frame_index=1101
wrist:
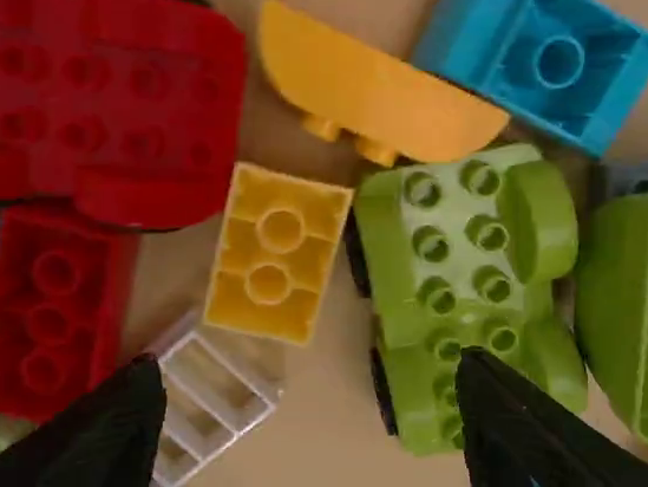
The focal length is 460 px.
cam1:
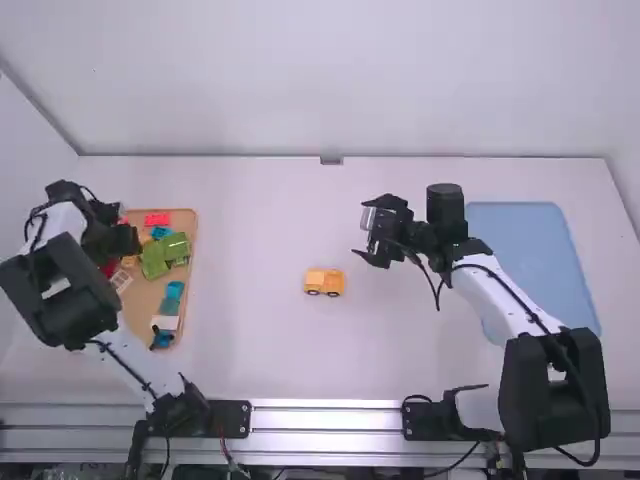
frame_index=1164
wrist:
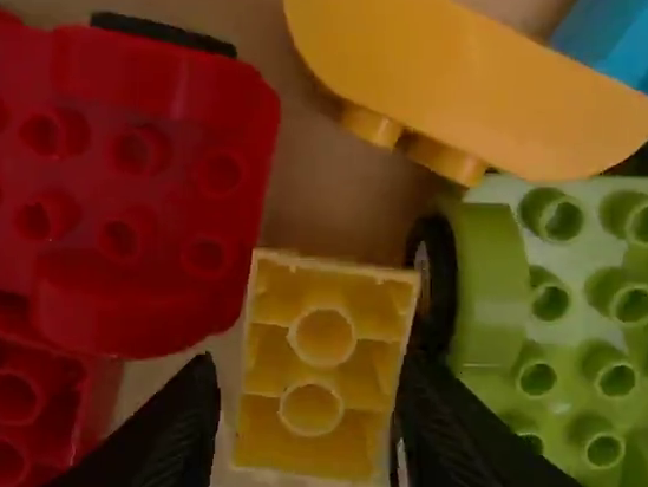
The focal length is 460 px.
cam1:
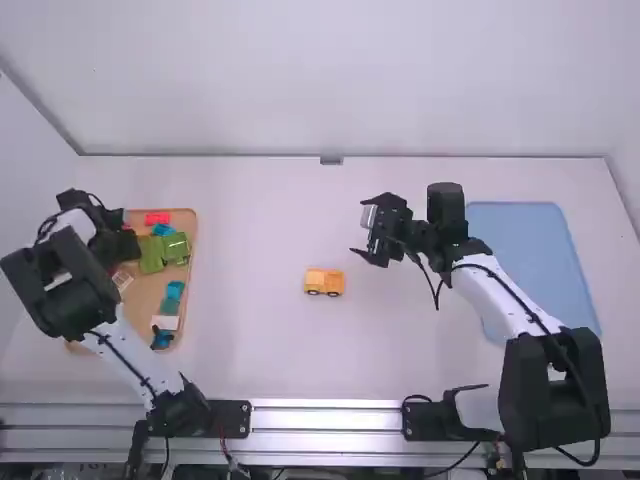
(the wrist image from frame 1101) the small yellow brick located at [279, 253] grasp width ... 1.3 inches
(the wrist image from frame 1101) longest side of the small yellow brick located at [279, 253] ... 1.9 inches
